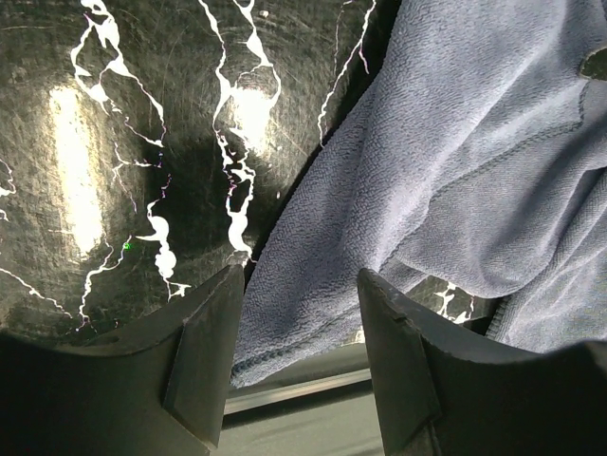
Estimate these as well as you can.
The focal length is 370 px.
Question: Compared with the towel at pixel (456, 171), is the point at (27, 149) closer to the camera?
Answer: Yes

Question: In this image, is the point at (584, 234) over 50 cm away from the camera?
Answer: No

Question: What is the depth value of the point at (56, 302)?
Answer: Around 15.1 cm

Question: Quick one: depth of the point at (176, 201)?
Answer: Around 15.4 cm

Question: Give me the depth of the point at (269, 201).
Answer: Around 16.8 cm

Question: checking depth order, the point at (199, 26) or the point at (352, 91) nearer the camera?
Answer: The point at (199, 26)

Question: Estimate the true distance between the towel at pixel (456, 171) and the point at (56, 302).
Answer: Around 19.5 cm

